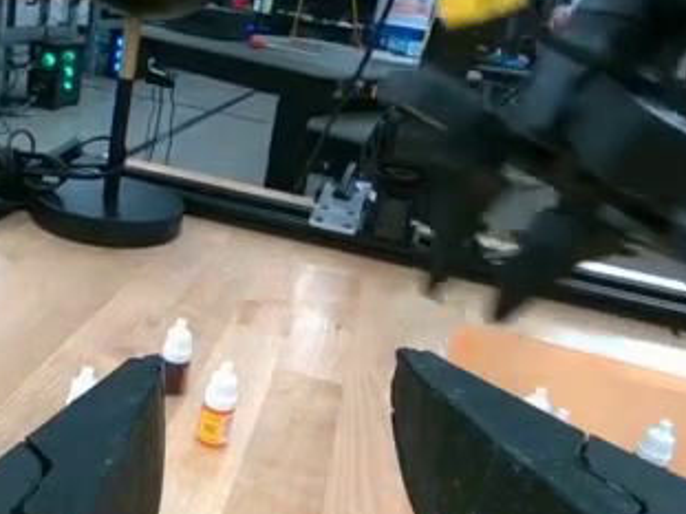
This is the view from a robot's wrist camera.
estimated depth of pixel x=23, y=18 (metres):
4.326
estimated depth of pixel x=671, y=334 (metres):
0.758
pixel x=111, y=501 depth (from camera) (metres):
0.068
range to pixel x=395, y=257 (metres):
0.770
